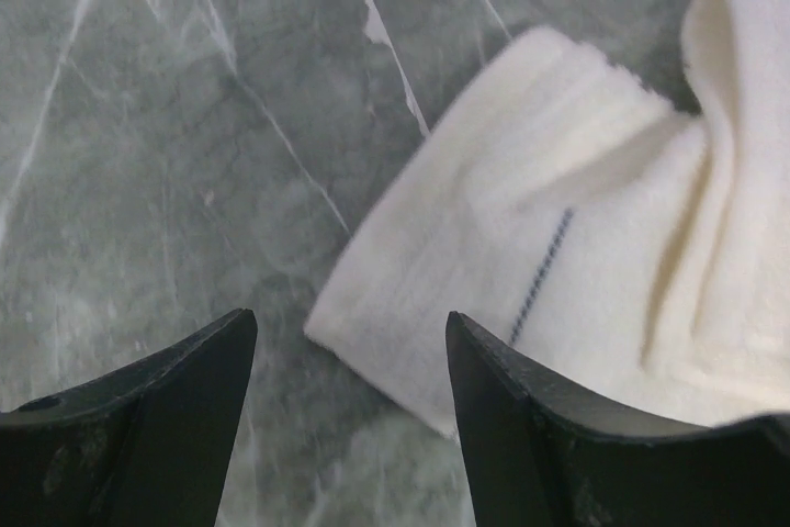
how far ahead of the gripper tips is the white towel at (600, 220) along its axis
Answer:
around 3.2 centimeters
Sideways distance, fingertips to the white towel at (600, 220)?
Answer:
8.4 centimeters right
